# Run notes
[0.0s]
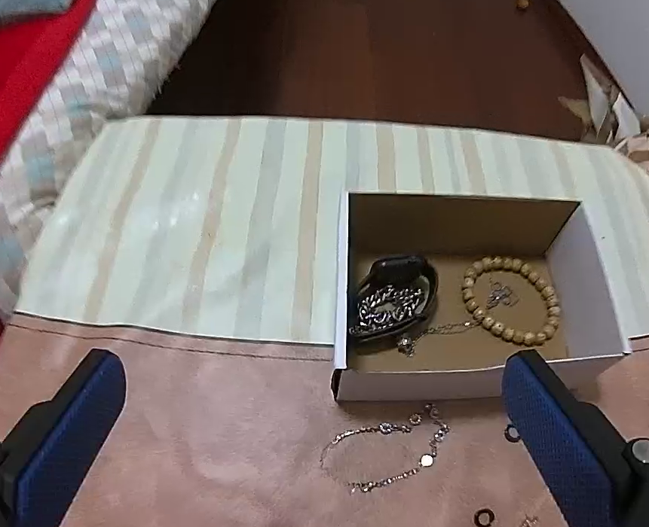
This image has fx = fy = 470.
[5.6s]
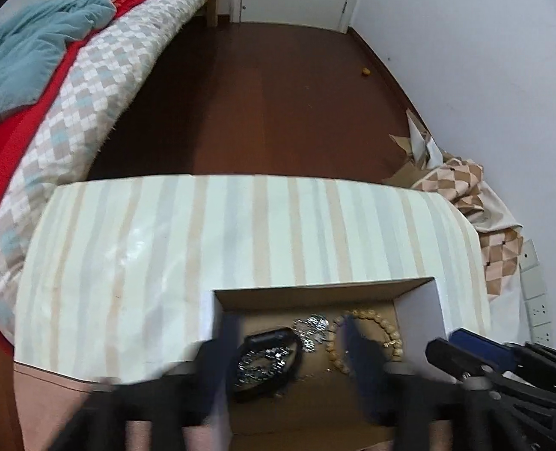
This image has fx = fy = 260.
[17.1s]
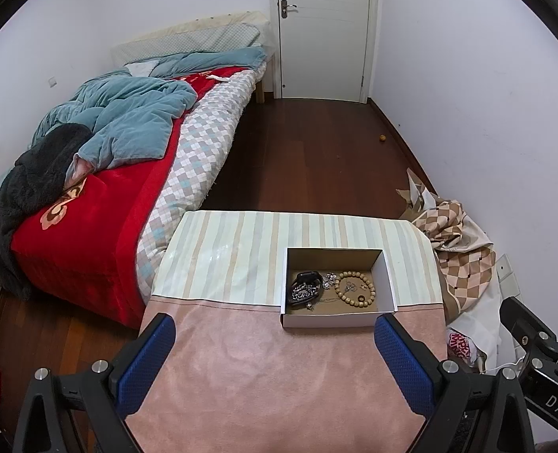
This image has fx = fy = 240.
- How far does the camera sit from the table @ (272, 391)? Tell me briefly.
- Its depth is about 0.309 m.
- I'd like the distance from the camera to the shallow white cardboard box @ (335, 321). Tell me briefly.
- I'd estimate 0.346 m.
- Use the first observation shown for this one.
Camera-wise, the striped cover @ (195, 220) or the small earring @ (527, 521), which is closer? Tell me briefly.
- That would be the small earring.
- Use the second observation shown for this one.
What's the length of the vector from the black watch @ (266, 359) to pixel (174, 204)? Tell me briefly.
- Estimated: 0.177 m.
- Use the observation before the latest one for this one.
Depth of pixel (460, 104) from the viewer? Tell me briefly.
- 0.770 m or so.
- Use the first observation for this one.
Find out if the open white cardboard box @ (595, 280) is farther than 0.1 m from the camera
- Yes.
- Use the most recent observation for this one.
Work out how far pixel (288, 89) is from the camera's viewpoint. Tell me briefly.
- About 2.082 m.
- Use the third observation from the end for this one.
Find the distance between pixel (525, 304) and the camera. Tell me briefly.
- Approximately 0.324 m.
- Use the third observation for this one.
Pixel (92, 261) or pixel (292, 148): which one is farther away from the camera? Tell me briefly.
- My answer is pixel (292, 148).
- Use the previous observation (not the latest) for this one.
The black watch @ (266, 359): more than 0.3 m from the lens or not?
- No.
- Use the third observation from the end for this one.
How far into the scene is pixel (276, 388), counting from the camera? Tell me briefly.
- It's 0.294 m away.
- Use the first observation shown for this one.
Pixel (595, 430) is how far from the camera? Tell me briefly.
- Roughly 0.077 m from the viewpoint.
